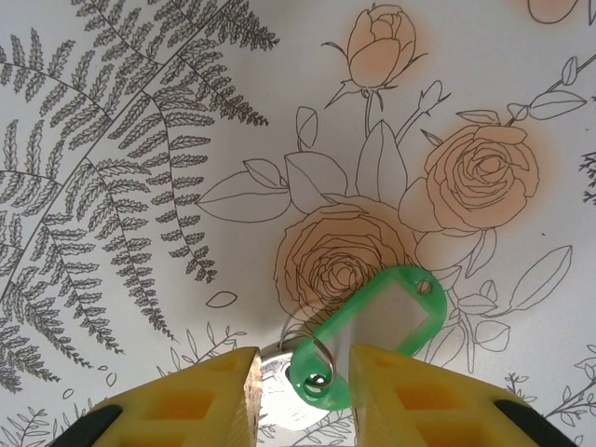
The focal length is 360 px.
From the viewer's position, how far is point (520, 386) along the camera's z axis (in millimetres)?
97

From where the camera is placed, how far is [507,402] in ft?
0.20

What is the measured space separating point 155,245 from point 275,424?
6.4 centimetres

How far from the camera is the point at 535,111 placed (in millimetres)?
85

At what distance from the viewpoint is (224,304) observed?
10.4 centimetres

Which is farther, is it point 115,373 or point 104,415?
point 115,373

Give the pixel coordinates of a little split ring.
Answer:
(313, 352)

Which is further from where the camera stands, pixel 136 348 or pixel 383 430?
pixel 136 348

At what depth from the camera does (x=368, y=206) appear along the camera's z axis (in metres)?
0.09

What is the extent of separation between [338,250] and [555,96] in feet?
0.21

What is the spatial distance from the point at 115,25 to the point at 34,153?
0.141 feet

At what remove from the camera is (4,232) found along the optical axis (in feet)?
0.35

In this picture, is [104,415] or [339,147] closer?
[104,415]

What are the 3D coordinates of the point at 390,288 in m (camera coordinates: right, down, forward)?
(0.024, 0.017, 0.096)

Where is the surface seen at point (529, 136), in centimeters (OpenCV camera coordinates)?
(5.5, -2.1, 8.7)

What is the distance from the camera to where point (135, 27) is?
93mm

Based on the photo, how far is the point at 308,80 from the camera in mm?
90

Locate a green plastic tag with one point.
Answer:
(378, 321)
